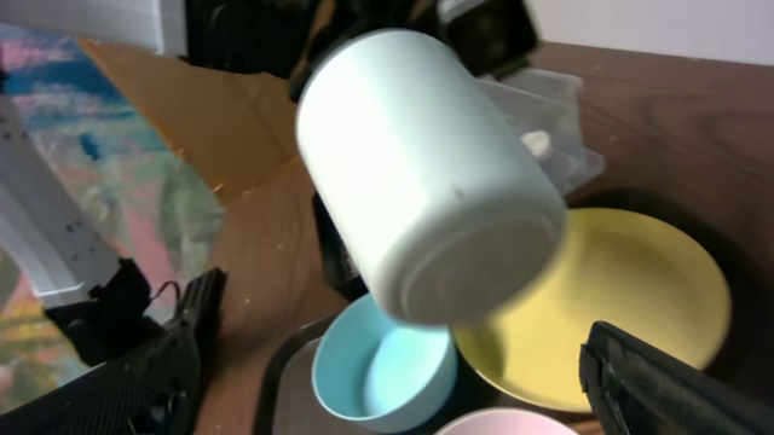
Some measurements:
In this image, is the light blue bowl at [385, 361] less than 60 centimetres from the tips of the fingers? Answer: yes
